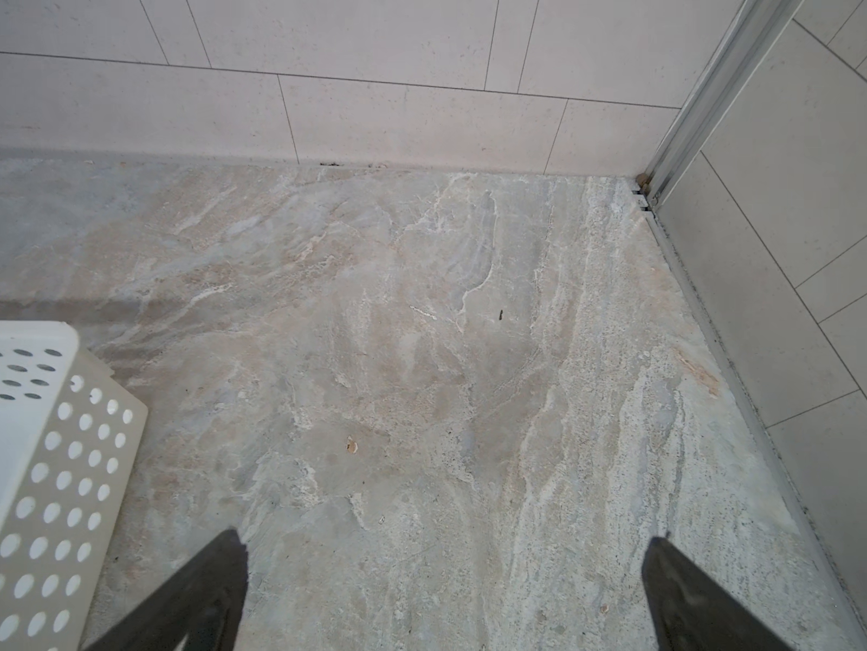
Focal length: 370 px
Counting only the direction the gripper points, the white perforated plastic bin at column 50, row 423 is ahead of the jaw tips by 0.08 metres.
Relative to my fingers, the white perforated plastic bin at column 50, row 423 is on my left.
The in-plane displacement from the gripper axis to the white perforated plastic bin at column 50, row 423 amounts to 0.21 metres left and 0.03 metres down.
